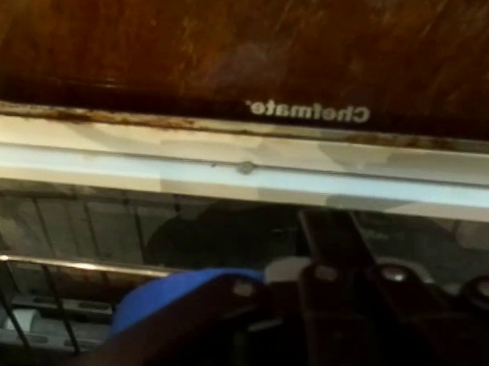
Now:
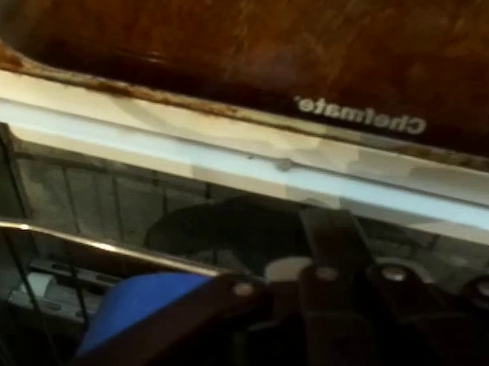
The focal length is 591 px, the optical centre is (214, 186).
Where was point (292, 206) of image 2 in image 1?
[258, 207]
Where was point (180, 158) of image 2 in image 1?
[146, 175]
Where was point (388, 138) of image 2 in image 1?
[337, 130]
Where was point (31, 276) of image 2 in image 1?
[15, 311]
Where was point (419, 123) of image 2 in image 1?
[363, 112]
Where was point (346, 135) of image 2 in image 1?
[298, 132]
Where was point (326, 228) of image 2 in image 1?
on the gripper
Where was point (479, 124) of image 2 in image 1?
[420, 107]
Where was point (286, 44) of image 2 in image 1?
[231, 55]
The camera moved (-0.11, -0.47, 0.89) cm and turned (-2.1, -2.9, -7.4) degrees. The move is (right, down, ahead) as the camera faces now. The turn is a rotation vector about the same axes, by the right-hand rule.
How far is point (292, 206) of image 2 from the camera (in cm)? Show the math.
Match in image 1: (258, 207)
Lens distortion: small
Without the rotation = (258, 207) rotated by (2.1, 2.9, 7.4) degrees = (286, 193)
Disparity in y = 193 - 206 = -13 px
Pixels from centre = 193 - 186 = 7 px
Depth = (focal length * move down - pixels from centre * move ahead) / disparity = (591 * (-0.47) - 7 * 0.89) / (-13) = (-277.77 - 6.23) / (-13) = -284 / (-13) = 21.8 cm
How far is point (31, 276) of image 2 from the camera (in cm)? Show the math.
Match in image 1: (15, 311)
Lens distortion: small
Without the rotation = (15, 311) rotated by (2.1, 2.9, 7.4) degrees = (36, 263)
Disparity in y = 263 - 276 = -13 px
Pixels from centre = 263 - 186 = 77 px
Depth = (focal length * move down - pixels from centre * move ahead) / disparity = (591 * (-0.47) - 77 * 0.89) / (-13) = (-277.77 - 68.53) / (-13) = -346.3 / (-13) = 26.6 cm
